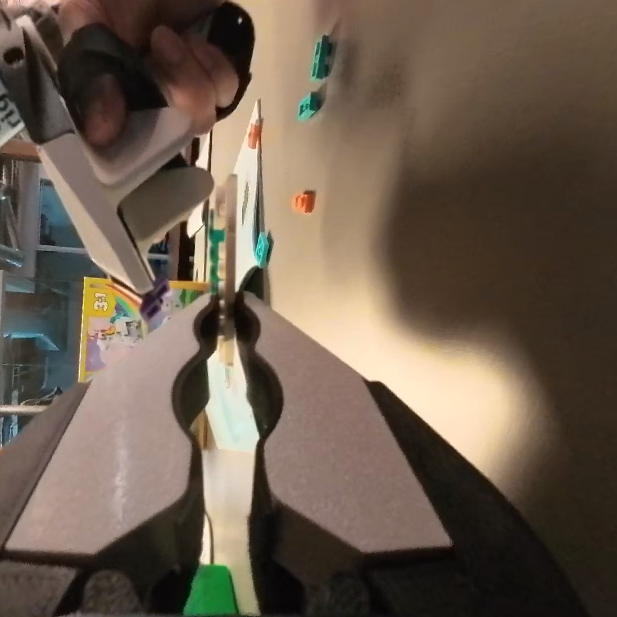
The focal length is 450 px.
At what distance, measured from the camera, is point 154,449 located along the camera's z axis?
7.4 cm

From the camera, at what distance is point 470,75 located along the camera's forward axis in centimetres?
11.8

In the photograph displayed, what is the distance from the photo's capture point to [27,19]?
0.660ft

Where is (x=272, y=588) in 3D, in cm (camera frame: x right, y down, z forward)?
(-1.9, 14.1, 21.7)

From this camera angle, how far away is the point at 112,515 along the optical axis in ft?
0.204

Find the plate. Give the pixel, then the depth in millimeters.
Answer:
(230, 238), 126 millimeters

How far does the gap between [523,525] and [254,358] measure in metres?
0.060

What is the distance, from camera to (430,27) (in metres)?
0.136

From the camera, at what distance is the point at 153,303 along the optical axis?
157 millimetres

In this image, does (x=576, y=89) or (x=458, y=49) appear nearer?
(x=576, y=89)

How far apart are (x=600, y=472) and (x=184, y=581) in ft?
0.981

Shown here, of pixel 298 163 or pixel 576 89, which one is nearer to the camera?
pixel 576 89

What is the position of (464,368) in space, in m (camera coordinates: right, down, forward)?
(0.034, 0.014, 0.110)

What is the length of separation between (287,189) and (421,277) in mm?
142

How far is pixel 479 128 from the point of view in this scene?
114 millimetres

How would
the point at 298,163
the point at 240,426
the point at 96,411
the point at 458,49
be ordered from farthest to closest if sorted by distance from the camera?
the point at 240,426 → the point at 298,163 → the point at 458,49 → the point at 96,411

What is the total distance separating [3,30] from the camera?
17.0 cm

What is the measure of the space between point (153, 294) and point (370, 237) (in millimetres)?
78
